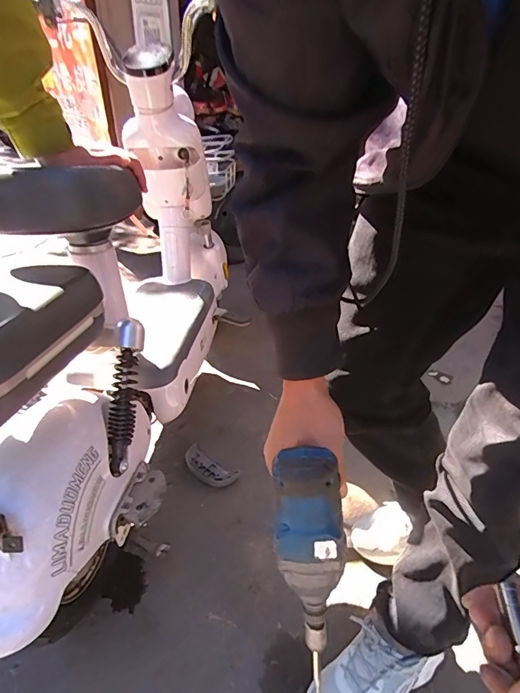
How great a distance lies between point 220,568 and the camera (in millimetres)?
866

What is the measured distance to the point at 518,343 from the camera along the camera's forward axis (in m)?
0.43

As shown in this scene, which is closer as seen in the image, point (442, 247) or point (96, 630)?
point (442, 247)

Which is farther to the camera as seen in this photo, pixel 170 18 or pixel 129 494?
pixel 170 18

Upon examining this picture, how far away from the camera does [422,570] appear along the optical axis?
601 mm

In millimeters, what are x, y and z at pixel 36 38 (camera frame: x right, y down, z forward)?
(-313, -432, 585)

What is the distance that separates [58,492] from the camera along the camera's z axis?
595 mm

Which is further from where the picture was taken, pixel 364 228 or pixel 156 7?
pixel 156 7

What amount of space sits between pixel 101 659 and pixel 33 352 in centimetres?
57.7

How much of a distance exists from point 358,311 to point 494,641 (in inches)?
14.22

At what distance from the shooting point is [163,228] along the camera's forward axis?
1260 millimetres

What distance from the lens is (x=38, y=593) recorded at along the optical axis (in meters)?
0.56

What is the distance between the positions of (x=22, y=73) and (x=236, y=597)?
95.1 cm

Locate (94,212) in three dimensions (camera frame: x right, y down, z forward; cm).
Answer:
(-25.5, -20.7, 64.2)

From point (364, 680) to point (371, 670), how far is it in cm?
1.7

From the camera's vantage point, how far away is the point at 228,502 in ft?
3.23

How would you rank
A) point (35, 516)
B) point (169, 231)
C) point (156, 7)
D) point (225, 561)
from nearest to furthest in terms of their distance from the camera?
point (35, 516), point (225, 561), point (169, 231), point (156, 7)

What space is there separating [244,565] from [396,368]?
56.5 centimetres

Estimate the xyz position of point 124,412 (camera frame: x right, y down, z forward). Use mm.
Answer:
(-237, 116, 731)

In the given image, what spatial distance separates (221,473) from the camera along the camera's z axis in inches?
42.09

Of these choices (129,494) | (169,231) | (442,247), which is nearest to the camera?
(442,247)

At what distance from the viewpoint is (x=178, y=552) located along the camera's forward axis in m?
0.89

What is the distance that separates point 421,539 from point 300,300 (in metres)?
0.43
